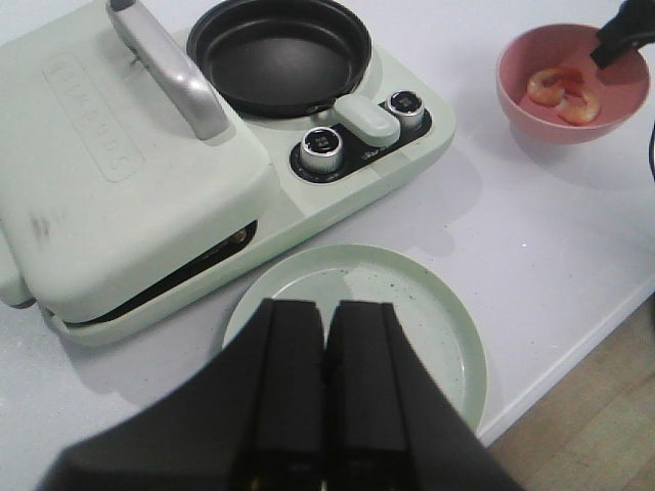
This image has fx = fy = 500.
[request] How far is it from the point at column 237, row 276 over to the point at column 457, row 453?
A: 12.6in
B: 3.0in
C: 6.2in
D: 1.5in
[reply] A
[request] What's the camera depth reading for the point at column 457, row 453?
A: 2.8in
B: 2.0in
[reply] A
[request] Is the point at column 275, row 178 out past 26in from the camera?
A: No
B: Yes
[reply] A
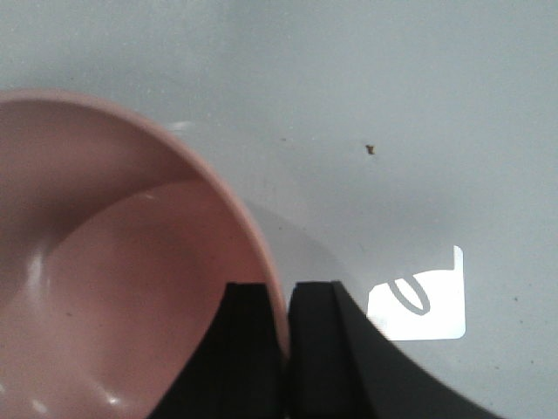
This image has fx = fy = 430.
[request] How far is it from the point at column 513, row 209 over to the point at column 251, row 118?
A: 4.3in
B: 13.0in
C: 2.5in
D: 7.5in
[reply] A
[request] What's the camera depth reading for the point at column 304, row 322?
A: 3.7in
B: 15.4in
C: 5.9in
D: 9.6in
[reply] A
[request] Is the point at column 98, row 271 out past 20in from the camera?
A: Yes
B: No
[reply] B
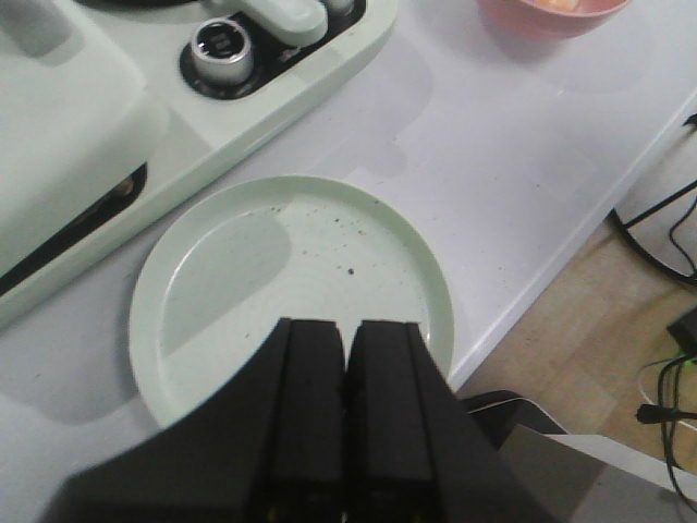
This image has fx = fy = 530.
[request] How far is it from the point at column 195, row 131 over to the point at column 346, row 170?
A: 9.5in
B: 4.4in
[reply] B
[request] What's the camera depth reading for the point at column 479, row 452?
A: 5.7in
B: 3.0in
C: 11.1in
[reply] B
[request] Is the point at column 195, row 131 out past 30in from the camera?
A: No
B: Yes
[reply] A
